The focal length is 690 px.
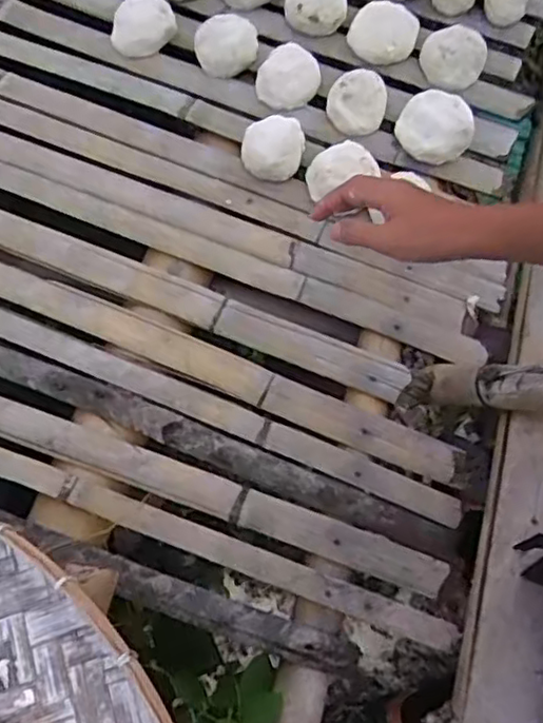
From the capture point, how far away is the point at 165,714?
1.457 ft

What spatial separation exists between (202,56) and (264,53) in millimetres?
83

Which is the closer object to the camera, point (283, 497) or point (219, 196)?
point (283, 497)

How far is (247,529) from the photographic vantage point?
706mm

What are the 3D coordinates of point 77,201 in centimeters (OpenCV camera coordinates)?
(-23.1, -19.0, 80.2)

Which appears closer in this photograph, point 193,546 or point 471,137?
point 193,546

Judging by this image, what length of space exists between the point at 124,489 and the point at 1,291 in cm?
27.1

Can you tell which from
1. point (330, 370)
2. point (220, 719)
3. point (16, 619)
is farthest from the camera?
point (330, 370)

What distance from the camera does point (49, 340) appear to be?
0.754m

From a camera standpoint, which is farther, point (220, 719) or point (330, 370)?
point (330, 370)

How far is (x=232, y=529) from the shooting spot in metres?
0.705

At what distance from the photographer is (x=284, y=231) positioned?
0.801 m

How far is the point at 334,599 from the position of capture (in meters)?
0.684

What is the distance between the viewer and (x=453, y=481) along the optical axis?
2.408 feet

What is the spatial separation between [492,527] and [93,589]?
388 mm

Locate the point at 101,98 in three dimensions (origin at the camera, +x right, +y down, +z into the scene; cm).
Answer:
(-21.6, -33.5, 85.1)

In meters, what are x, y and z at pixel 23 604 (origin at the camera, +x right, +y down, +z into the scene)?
(-0.174, 0.170, 0.485)

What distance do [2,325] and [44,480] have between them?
18.2 centimetres

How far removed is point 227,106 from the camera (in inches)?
33.81

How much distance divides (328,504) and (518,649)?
0.212 metres

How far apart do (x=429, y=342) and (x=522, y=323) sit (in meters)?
0.100

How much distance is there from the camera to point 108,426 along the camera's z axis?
731 mm

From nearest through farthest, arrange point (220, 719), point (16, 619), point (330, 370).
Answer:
point (16, 619) → point (220, 719) → point (330, 370)
